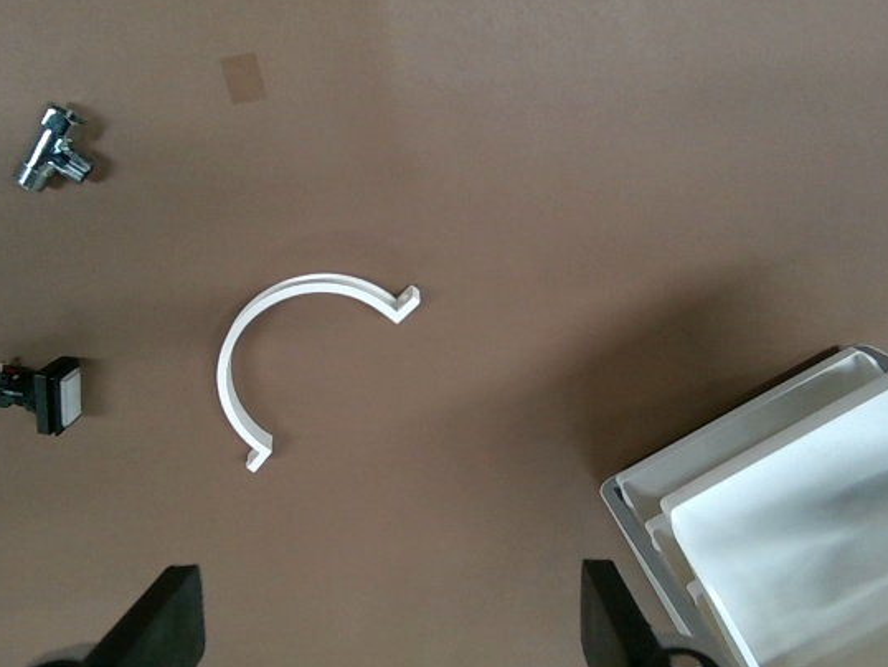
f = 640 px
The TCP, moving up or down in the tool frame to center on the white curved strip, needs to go 6.5 cm up.
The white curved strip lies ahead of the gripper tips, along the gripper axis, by 32.1 cm.
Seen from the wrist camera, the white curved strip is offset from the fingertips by 4.5 cm left.
